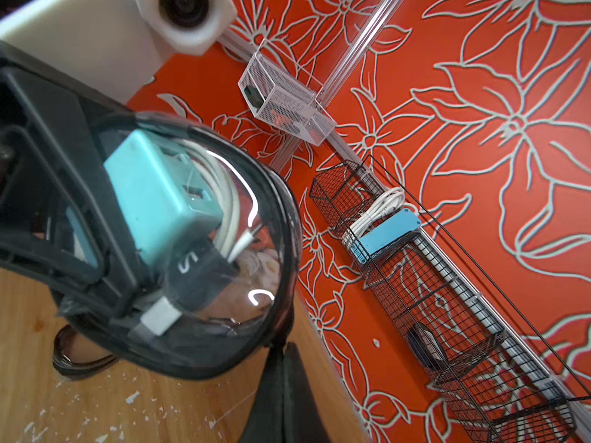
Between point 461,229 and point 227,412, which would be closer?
point 227,412

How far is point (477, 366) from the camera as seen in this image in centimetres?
53.3

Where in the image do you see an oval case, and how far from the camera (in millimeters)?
(266, 238), 89 millimeters

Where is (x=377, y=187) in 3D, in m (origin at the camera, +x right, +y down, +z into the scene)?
(0.215, -0.085, 0.666)

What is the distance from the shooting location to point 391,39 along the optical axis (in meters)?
0.686

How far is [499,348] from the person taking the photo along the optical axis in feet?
1.663

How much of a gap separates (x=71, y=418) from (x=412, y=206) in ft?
2.287

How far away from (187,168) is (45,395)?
45.4cm

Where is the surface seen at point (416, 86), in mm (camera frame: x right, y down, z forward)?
(305, -321, 638)

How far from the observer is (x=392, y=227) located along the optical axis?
56.6 cm

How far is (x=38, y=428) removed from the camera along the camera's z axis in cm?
30.7

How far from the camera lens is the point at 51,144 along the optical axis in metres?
0.074

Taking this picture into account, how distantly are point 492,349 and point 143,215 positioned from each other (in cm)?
66.0

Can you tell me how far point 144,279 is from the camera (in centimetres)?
8.0

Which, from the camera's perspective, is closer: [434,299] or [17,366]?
[17,366]

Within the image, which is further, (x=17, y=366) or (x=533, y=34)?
(x=533, y=34)

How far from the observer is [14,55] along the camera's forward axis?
7.7 centimetres

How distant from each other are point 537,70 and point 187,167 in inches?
27.11
